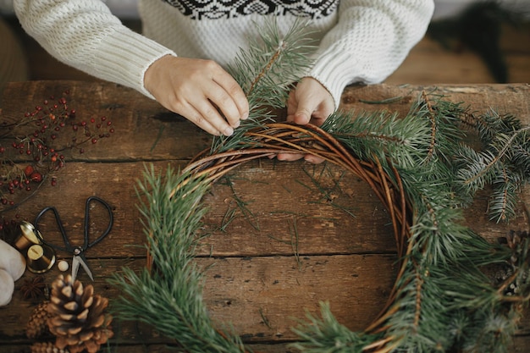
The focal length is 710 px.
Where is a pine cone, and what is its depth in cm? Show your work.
Location: (38, 321)
Edge pixels: (31, 338), (46, 300)
Apparent span = √((46 − 31)² + (338 − 300)²) = 41 px
Real span ≈ 5.8 cm
Depth = focal length × real span ÷ apparent span = 710 × 5.8 ÷ 41 = 100.4 cm
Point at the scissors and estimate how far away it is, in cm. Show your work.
Location: (85, 242)
Edge pixels: (72, 281), (88, 197)
Apparent span = √((88 − 72)² + (281 − 197)²) = 86 px
Real span ≈ 13.2 cm
Depth = focal length × real span ÷ apparent span = 710 × 13.2 ÷ 86 = 109.0 cm
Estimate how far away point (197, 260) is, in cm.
110.7
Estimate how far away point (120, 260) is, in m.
1.105
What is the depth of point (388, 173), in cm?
108.1
